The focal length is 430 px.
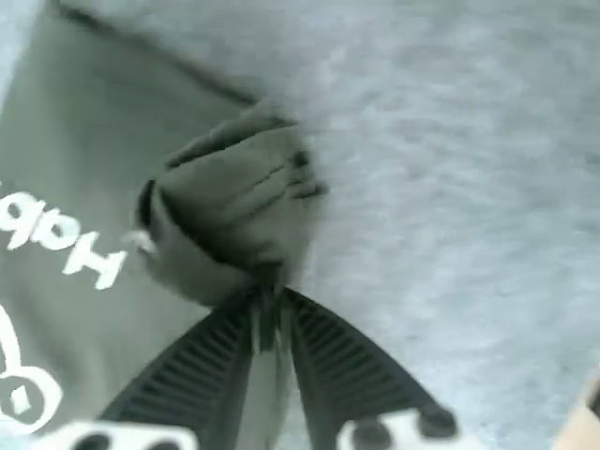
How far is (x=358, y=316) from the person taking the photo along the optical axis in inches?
6.31

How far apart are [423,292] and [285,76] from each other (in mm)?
90

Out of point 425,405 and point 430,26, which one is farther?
point 430,26

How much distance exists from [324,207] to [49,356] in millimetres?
114

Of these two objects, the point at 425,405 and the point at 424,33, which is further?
the point at 424,33

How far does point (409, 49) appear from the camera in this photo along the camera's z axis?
0.121 meters

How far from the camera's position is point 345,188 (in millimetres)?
139

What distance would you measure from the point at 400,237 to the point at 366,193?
21mm

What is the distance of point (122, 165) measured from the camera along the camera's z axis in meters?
0.131

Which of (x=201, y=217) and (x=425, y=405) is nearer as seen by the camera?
(x=425, y=405)

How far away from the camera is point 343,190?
0.139 m

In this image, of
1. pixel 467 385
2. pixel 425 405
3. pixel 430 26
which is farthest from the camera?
pixel 467 385

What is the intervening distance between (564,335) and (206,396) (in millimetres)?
141

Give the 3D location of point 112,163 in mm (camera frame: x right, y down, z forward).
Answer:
(-55, -18, 131)

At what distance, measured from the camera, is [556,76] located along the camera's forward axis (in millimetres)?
122

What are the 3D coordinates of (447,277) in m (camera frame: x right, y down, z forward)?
(0.055, 0.020, 0.152)

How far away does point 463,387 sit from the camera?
174 millimetres

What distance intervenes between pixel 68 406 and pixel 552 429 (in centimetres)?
19.9

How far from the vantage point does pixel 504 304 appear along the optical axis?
15.6 centimetres

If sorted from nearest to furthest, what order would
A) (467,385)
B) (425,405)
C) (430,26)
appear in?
(425,405) → (430,26) → (467,385)

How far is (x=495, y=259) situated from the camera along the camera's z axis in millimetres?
148

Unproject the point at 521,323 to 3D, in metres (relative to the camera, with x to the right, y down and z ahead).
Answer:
(0.085, 0.038, 0.159)

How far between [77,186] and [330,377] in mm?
98
